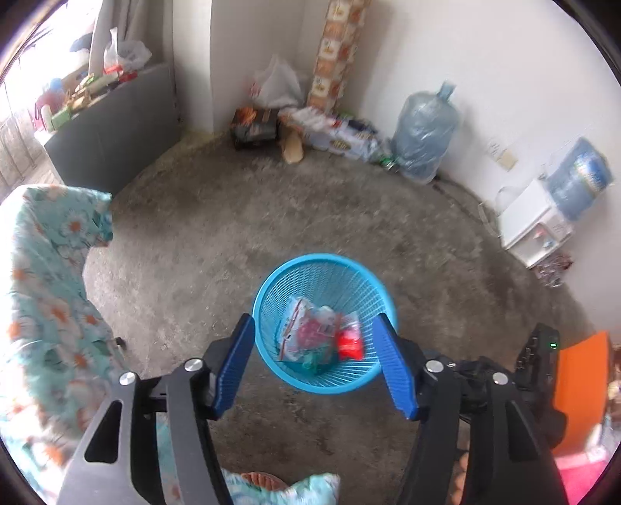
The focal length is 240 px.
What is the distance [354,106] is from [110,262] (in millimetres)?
1294

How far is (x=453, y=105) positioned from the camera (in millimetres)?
723

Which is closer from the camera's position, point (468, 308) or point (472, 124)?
point (468, 308)

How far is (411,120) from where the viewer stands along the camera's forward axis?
80.9 cm

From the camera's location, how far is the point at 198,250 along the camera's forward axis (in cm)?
65.8

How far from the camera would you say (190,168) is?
812mm

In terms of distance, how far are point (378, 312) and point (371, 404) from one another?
0.30m

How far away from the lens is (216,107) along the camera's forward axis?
815 mm

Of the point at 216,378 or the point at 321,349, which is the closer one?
the point at 216,378

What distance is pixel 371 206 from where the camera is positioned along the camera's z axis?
85.9cm

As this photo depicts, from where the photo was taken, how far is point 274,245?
70.9 cm

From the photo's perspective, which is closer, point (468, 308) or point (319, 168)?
point (468, 308)

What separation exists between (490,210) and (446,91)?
0.71m

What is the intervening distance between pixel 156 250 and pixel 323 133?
0.78 m

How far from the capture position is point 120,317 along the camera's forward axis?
50.9 cm

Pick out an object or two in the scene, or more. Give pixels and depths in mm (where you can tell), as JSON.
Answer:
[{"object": "floral-covered seat", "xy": [46, 295]}, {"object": "red wrapper", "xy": [352, 343], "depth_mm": 469}, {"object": "grey cabinet", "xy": [116, 129]}, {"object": "blue mesh waste basket", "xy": [310, 272]}, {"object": "water jug", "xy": [423, 133]}, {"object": "white dispenser", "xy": [536, 230]}]

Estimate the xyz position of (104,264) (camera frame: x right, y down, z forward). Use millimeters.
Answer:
(-673, 12, 566)

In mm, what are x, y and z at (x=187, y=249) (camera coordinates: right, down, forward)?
(-371, -34, 653)
